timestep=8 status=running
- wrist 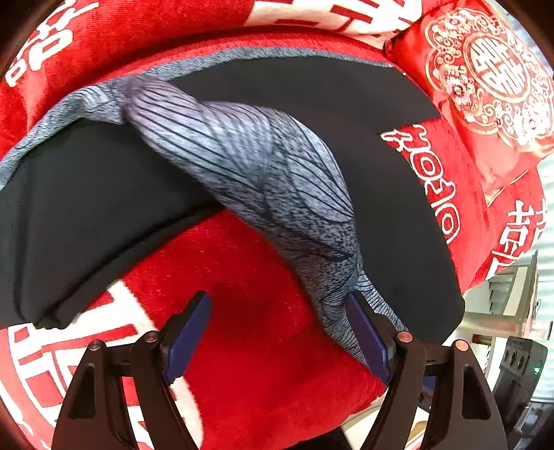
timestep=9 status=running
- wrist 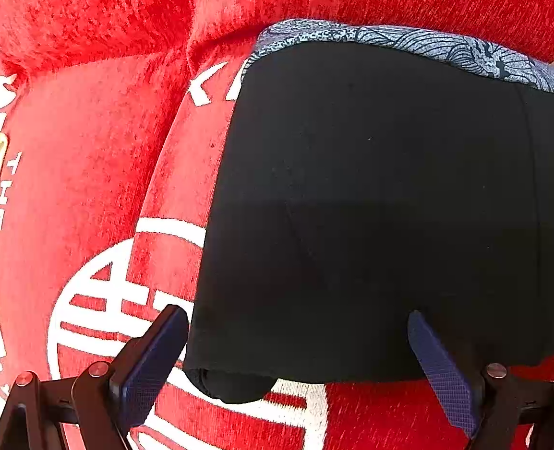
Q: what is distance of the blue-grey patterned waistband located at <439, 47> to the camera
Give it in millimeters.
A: 127
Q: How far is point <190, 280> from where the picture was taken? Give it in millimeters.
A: 211
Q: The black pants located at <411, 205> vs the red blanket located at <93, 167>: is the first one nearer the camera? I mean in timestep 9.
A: Yep
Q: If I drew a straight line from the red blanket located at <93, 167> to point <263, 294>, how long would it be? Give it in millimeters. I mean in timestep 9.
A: 228
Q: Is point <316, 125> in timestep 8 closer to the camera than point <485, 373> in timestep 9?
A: Nope
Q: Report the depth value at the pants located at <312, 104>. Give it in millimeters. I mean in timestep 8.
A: 155
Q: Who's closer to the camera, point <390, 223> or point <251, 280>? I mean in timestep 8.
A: point <251, 280>
